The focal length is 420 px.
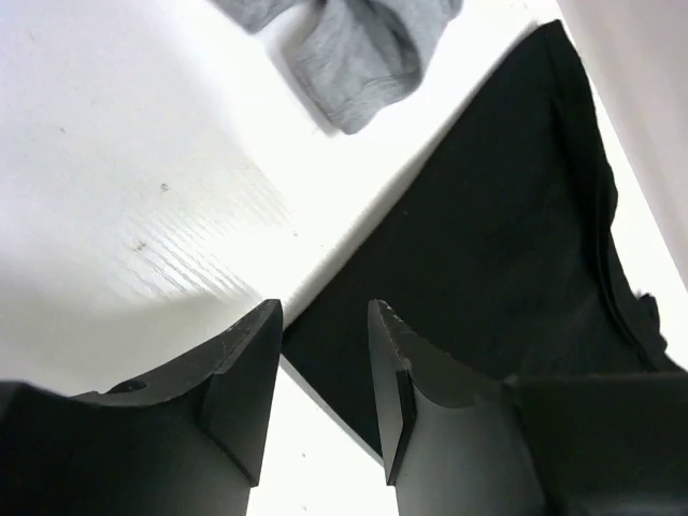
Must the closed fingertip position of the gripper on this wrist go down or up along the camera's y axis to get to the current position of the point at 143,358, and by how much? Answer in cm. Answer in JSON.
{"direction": "down", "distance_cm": 1.8}

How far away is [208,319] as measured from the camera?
0.549ft

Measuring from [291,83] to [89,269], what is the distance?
0.12 m

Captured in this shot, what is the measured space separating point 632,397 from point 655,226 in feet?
1.82

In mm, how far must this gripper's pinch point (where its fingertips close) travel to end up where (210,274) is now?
51

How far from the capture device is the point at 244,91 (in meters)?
0.18

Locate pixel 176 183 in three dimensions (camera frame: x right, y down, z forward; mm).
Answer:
(-61, -31, 161)

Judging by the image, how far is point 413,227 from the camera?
23.4 centimetres

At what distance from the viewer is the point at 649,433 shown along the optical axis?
0.102 ft

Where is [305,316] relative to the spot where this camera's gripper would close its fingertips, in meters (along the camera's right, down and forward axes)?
(-0.009, 0.008, 0.045)

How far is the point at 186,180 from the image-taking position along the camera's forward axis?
16.3cm

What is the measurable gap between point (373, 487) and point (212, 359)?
0.540 feet

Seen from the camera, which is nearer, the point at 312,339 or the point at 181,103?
the point at 181,103

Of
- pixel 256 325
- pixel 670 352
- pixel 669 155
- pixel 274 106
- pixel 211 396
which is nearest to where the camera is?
pixel 211 396

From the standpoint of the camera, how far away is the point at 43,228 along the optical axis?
0.14m

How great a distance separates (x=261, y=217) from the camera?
182mm

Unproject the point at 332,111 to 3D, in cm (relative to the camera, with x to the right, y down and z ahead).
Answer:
(-0.2, -7.1, 19.4)

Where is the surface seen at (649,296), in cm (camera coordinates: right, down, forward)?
(32.8, 3.4, 43.3)

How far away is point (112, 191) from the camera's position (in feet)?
0.48

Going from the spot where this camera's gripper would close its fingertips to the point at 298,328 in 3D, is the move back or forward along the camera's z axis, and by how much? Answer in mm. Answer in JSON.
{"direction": "forward", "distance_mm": 42}

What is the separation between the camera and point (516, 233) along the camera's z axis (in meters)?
0.29

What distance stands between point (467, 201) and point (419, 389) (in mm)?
213

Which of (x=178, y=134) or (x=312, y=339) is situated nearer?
(x=178, y=134)

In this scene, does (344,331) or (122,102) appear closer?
(122,102)

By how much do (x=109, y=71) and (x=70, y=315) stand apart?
86 millimetres

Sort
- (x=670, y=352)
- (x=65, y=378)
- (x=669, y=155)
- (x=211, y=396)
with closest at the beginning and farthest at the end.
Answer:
(x=211, y=396) → (x=65, y=378) → (x=669, y=155) → (x=670, y=352)

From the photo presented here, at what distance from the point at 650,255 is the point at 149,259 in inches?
20.33
